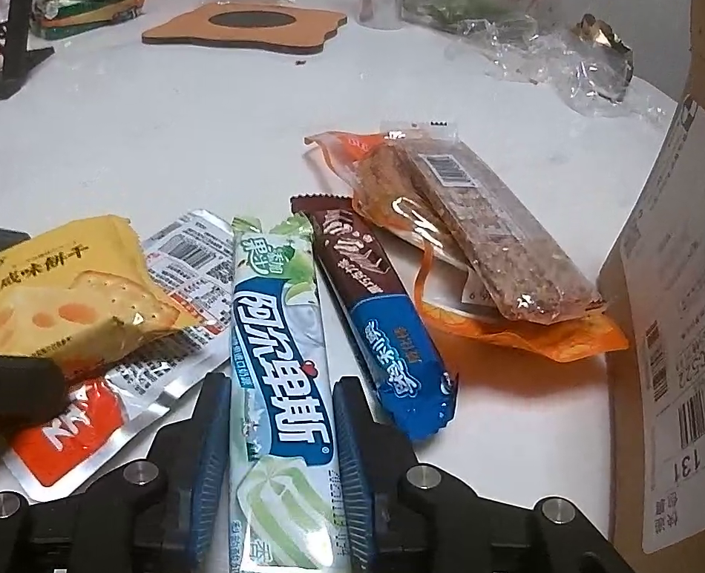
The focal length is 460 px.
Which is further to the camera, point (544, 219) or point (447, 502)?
point (544, 219)

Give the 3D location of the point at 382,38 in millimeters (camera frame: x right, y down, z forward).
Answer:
(41, -266, 443)

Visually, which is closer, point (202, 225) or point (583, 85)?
point (202, 225)

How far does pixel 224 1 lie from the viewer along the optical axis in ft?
1.590

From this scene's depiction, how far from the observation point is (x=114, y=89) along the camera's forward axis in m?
0.286

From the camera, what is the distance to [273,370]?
0.395 ft

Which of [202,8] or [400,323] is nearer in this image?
[400,323]

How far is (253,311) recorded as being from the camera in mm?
136

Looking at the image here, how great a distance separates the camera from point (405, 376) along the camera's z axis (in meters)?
0.131

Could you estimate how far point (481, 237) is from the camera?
16.3 cm

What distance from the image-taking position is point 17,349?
0.101 metres

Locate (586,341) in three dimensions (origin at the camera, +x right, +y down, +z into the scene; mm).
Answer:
(80, 18, 140)

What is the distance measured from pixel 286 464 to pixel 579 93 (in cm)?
44.6

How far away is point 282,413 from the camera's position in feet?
0.362

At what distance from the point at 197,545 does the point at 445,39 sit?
551mm

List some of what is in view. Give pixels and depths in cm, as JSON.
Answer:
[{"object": "green candy bar", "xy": [279, 391], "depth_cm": 11.5}, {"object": "orange-wrapped bar", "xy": [483, 243], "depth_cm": 16.1}, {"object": "silver-and-orange sachet", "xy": [127, 384], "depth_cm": 12.3}]

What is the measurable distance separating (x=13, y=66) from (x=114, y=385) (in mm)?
347

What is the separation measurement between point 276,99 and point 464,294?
0.202m
